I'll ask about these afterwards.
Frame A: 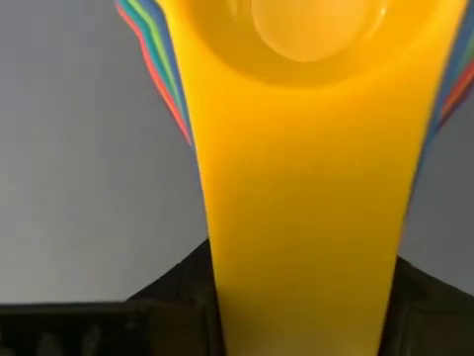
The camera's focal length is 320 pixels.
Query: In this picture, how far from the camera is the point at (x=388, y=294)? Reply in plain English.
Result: Looks like 0.063 metres.
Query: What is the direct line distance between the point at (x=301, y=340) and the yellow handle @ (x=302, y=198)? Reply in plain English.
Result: Somewhere around 0.039 metres.
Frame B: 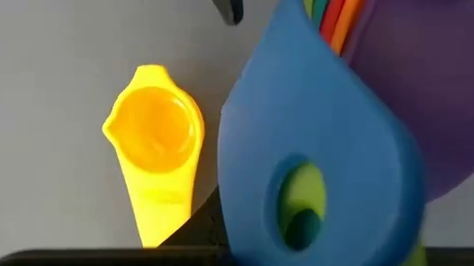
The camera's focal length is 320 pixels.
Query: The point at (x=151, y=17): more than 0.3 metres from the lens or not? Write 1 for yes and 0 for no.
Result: 0
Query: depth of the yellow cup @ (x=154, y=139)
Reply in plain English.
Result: It's about 0.190 metres away.
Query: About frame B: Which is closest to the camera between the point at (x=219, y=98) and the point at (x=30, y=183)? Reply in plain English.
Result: The closer one is the point at (x=219, y=98).
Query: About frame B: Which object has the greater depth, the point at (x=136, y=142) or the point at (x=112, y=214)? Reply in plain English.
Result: It would be the point at (x=112, y=214).
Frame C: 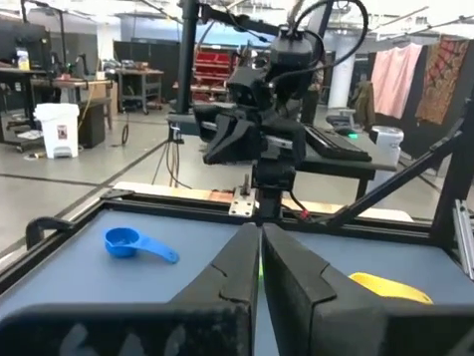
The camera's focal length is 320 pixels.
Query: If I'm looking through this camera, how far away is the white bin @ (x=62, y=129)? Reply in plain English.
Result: Maybe 3.729 metres.
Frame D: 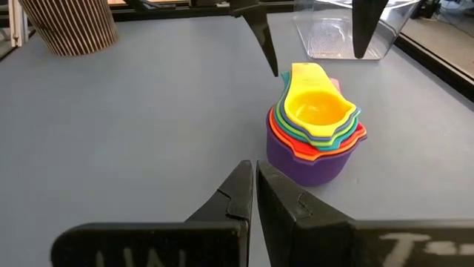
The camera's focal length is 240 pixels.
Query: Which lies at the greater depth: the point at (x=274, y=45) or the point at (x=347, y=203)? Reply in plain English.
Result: The point at (x=274, y=45) sits farther back.
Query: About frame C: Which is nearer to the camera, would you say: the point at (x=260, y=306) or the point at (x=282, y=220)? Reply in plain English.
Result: Pretty sure it's the point at (x=260, y=306).
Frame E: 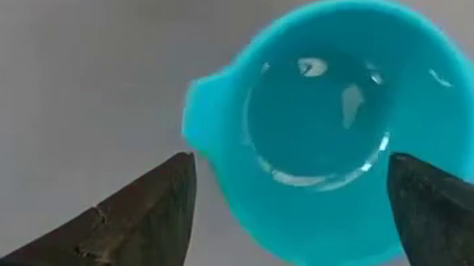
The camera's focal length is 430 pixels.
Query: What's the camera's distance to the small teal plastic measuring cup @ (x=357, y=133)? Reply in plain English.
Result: 0.157 metres from the camera.
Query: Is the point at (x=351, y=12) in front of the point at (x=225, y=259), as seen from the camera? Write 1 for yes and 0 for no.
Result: 1
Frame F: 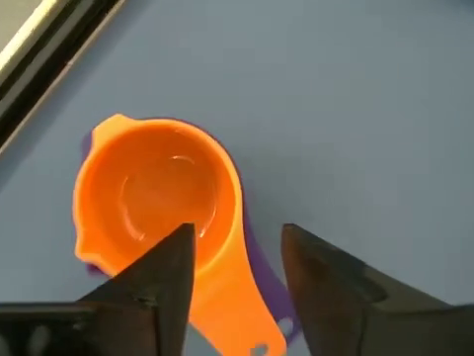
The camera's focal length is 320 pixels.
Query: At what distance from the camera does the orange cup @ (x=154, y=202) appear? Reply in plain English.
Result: 0.191 metres, roughly.
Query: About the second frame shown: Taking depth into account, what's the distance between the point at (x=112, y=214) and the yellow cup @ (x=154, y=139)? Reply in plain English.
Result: roughly 0.072 metres
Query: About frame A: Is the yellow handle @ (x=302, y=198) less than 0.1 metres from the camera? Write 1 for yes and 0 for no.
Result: 1
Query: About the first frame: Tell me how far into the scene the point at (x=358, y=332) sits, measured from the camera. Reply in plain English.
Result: The point at (x=358, y=332) sits about 0.075 metres away.
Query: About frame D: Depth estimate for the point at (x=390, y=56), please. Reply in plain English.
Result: 0.421 metres from the camera.
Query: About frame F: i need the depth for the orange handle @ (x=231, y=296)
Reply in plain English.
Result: 0.180 metres or so.
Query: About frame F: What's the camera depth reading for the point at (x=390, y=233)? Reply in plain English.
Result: 0.208 metres or so.
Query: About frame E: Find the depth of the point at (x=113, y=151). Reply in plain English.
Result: 0.181 metres or so.
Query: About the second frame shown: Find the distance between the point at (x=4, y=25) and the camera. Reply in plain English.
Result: I'd say 0.204 metres.
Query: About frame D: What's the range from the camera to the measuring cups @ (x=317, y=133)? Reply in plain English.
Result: 0.188 metres, roughly.
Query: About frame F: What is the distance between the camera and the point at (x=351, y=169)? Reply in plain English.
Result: Roughly 0.206 metres from the viewpoint.
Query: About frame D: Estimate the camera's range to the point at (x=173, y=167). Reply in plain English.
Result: Close to 0.260 metres.
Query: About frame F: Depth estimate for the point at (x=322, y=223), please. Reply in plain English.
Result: The camera is 0.206 metres from the point at (x=322, y=223).
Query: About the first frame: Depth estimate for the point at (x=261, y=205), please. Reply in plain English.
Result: The camera is 0.065 metres from the point at (x=261, y=205).
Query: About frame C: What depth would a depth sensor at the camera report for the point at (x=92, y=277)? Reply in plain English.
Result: Roughly 0.493 metres.
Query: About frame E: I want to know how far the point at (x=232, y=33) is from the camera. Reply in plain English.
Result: 0.168 metres or so.
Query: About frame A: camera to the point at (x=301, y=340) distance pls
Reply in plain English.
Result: 0.078 metres, roughly.
